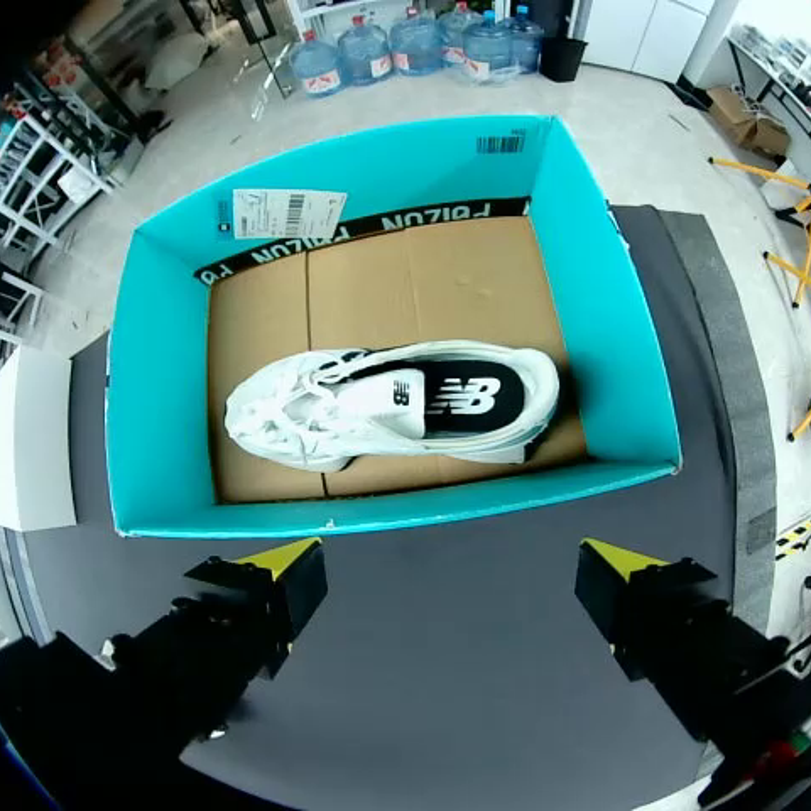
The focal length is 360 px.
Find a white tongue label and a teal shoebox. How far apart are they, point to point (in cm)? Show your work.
White tongue label: pixel (387, 397), depth ~ 24.6 cm
Teal shoebox: pixel (402, 173), depth ~ 25.9 cm
Offset in the image plane ~ 20.2 cm
Depth offset = 25.9 - 24.6 = 1.3 cm
Total distance = sqrt(offset in the image plane**2 + depth offset**2) = sqrt(20.2**2 + 1.3**2) = 20.2 cm
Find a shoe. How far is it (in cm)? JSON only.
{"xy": [470, 401], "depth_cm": 28.2}
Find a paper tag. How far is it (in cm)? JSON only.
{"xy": [264, 212], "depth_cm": 26.2}
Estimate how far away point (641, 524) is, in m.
0.317
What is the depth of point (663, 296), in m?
0.346
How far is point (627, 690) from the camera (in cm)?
29.2
